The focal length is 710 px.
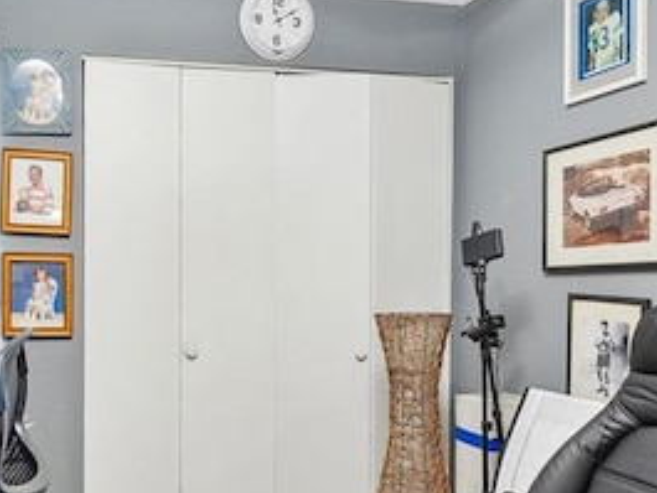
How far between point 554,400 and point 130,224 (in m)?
1.71

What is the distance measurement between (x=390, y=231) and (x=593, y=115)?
879mm

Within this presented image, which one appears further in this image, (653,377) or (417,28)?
(417,28)

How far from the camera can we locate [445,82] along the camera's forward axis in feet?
11.4

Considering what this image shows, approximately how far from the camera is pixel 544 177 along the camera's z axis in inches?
119

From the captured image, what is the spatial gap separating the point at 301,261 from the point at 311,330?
30 centimetres

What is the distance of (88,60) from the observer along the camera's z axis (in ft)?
9.19

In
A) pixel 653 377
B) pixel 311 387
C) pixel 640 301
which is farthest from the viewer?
pixel 311 387

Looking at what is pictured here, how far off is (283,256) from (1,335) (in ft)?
4.09

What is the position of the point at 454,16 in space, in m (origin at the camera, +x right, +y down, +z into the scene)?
(0.54, -1.07, 3.58)

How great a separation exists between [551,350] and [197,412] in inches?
54.8

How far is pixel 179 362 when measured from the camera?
2.91m

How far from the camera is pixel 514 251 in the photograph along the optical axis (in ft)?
10.4

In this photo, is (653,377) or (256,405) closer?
(653,377)

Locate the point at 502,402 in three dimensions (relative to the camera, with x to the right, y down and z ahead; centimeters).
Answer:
(66, 64, 308)

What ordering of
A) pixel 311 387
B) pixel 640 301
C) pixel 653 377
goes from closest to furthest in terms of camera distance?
pixel 653 377, pixel 640 301, pixel 311 387

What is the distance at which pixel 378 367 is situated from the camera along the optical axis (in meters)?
3.21

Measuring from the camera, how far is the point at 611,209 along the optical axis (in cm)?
273

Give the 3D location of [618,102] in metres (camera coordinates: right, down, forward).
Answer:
(0.94, -0.48, 2.76)

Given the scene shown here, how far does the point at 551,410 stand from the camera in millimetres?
2738

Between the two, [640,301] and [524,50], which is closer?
[640,301]

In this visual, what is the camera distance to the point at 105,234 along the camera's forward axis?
280 cm

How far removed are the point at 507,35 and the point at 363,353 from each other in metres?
1.47
